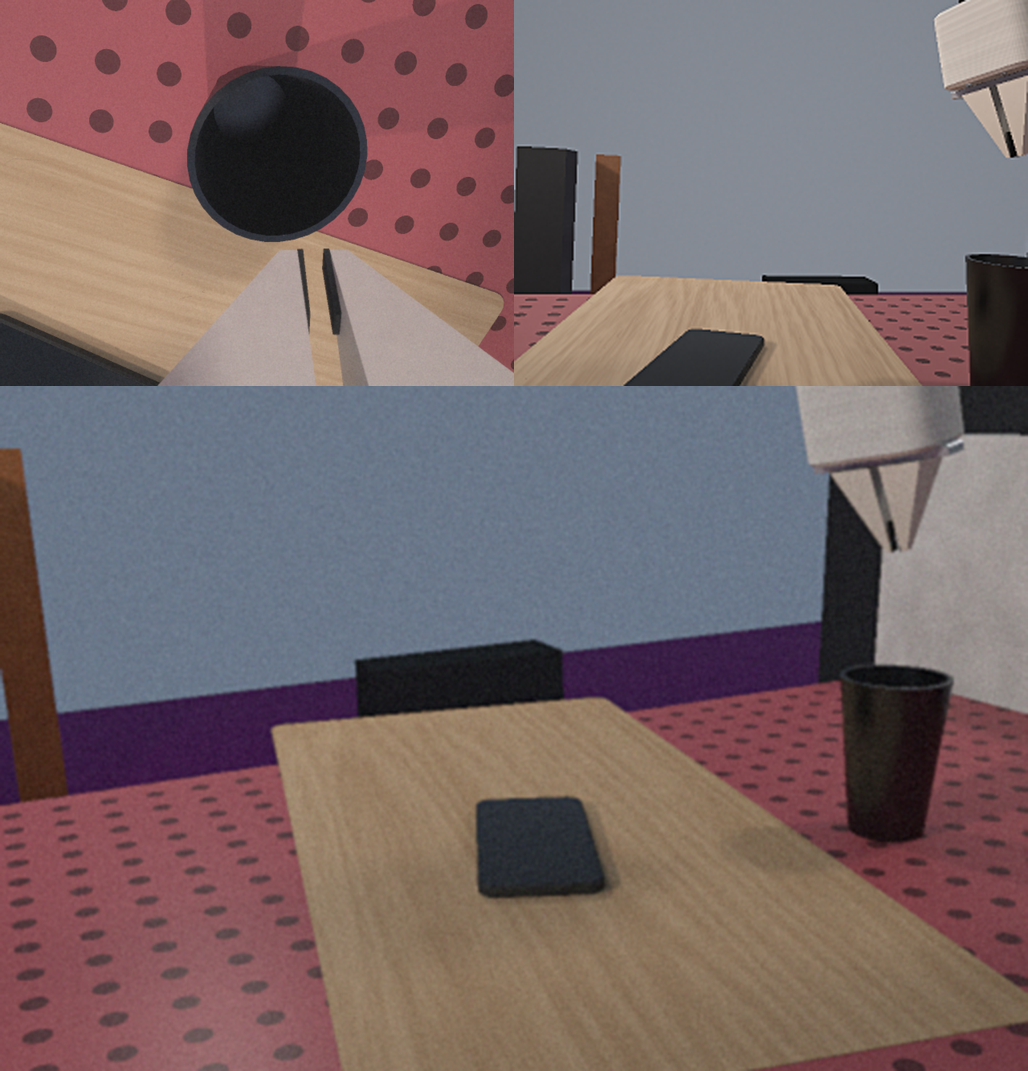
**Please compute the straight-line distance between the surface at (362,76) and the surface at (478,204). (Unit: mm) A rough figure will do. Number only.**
126

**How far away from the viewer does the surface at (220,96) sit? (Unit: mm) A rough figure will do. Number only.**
173

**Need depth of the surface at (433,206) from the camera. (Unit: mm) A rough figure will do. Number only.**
324

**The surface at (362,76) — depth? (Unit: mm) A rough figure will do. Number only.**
286

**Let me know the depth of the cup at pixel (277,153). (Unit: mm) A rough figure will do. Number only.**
269

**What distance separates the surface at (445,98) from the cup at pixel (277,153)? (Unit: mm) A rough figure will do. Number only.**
117

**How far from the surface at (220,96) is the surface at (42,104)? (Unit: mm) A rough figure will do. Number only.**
146

